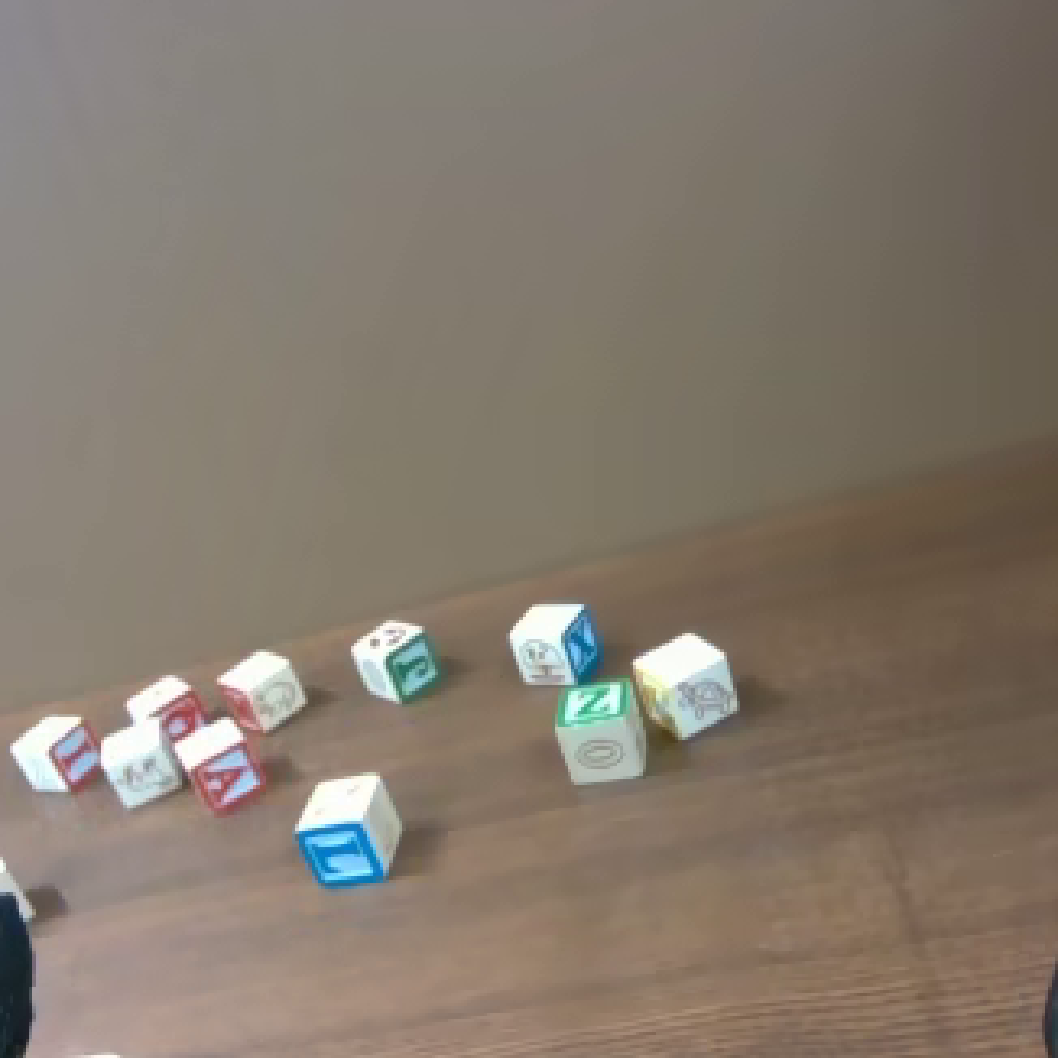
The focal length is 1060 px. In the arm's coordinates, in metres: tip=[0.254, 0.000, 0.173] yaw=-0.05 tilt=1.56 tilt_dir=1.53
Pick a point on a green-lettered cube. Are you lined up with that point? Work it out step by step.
Green-lettered cube: at (602, 731)
Spot straight below the gripper: below the picture
Offset right in the picture ≈ -0.026 m
Offset up in the picture ≈ 0.290 m
Picture right, in the arm's axes = (cos(yaw), sin(yaw)) = (cos(-0.05), sin(-0.05)) = (0.999, -0.050)
Picture up, in the arm's axes = (-sin(yaw), cos(yaw)) = (0.050, 0.999)
Move = offset right × picture right + offset up × picture up = -0.026 × (0.999, -0.050) + 0.290 × (0.050, 0.999) = (-0.011, 0.291) m
Target = tip + move = (0.254, 0.000) + (-0.011, 0.291) = (0.243, 0.291) m
Distance to move = √((-0.011)² + 0.291²) = 0.291 m
Lined up (within 0.02 m)? 0.291 ≥ 0.02, so no
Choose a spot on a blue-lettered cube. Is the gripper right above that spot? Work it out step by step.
Blue-lettered cube: at (348, 825)
Spot straight below the gripper: below the picture
Offset right in the picture ≈ -0.129 m
Offset up in the picture ≈ 0.263 m
Picture right, in the arm's axes = (cos(yaw), sin(yaw)) = (cos(-0.05), sin(-0.05)) = (0.999, -0.050)
Picture up, in the arm's axes = (-sin(yaw), cos(yaw)) = (0.050, 0.999)
Move = offset right × picture right + offset up × picture up = -0.129 × (0.999, -0.050) + 0.263 × (0.050, 0.999) = (-0.116, 0.269) m
Target = tip + move = (0.254, 0.000) + (-0.116, 0.269) = (0.138, 0.269) m
Distance to move = √((-0.116)² + 0.269²) = 0.293 m
Lined up (within 0.02 m)? 0.293 ≥ 0.02, so no
